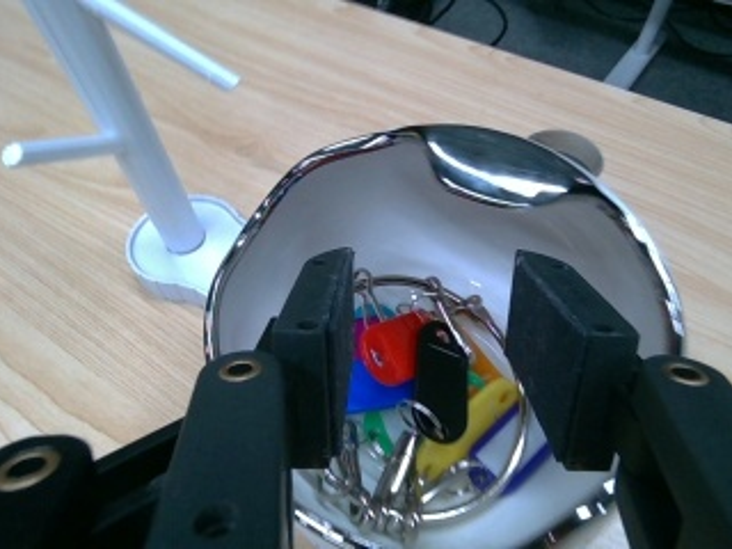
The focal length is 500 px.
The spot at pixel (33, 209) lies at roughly 297 mm from the camera.
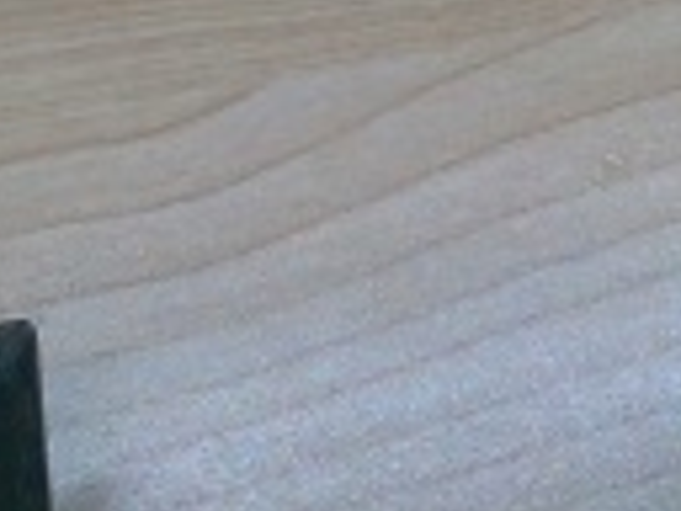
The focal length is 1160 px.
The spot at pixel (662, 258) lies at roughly 129 mm from the camera.
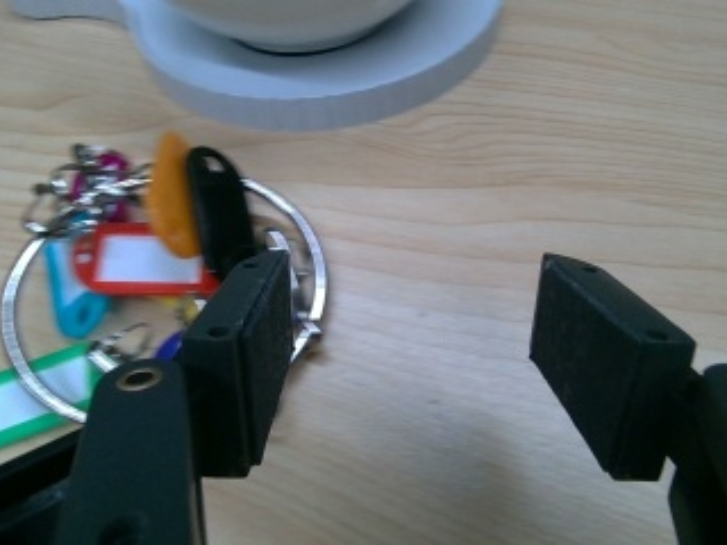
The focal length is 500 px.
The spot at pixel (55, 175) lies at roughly 184 mm from the camera.
